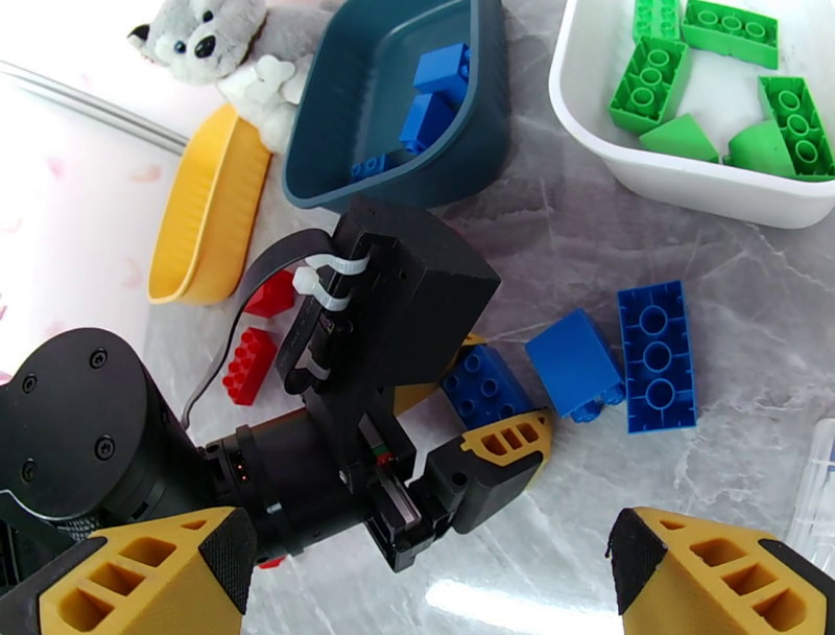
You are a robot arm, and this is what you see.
If the robot shifts sideways to the camera's right, does it go away from or toward the green brick at (645, 102)?
toward
If you numbered the green brick at (645, 102) and the red lego at (256, 351) from right to left, which would get number 1: the red lego at (256, 351) or the green brick at (645, 102)?
the green brick
